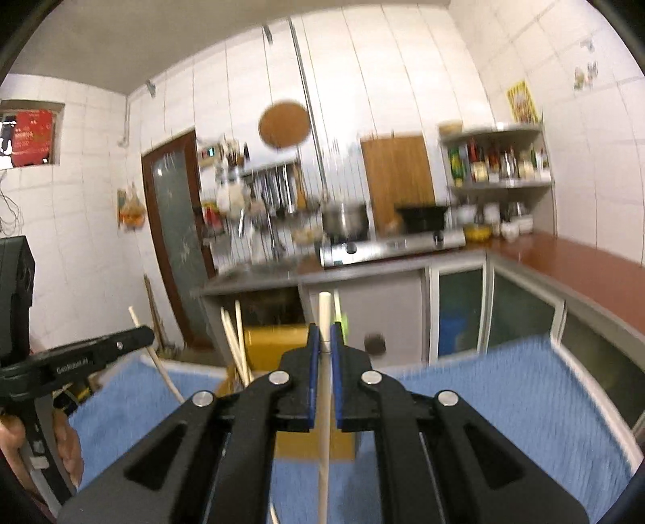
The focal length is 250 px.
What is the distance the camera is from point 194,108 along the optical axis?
4.918ft

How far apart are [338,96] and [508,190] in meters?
1.326

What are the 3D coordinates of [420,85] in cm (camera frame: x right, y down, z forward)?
(67.6, -124.6, 129.9)

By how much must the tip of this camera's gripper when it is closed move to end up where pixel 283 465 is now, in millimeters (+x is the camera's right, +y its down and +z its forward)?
(-54, 229, 118)

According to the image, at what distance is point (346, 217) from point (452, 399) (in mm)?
1177

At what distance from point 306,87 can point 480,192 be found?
1.362 meters

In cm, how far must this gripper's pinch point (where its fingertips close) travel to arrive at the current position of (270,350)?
18.6

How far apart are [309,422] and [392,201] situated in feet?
5.158

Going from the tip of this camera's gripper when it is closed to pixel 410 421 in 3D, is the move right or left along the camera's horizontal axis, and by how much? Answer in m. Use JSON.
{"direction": "right", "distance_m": 0.023}

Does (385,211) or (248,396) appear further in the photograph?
(385,211)

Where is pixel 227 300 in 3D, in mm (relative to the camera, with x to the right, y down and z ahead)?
(-537, 196, 1309)

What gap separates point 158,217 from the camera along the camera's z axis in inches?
69.85

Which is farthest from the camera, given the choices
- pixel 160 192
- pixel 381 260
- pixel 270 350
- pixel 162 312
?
pixel 162 312

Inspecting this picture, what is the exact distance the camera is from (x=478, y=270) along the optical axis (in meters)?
1.000

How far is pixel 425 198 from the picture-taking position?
4.828 ft

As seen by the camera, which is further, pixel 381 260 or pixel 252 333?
pixel 381 260

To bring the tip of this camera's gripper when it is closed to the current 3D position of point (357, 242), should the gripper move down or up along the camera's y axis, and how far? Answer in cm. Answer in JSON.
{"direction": "up", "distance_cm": 14.1}

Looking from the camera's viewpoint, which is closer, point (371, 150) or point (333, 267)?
point (333, 267)

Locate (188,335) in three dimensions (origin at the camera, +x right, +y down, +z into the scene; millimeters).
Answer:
(-1273, 667, 2028)

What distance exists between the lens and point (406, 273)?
1.104 meters

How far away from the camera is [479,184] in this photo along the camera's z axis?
1167 millimetres

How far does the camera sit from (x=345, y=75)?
52.99 inches

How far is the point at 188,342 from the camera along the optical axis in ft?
6.714

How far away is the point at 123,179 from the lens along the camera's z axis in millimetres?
1667

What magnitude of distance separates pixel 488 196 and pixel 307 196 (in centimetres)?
121.6

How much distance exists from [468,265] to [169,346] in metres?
2.514

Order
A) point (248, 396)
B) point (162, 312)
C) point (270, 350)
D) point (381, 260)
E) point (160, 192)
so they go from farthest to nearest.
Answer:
point (162, 312)
point (160, 192)
point (381, 260)
point (270, 350)
point (248, 396)
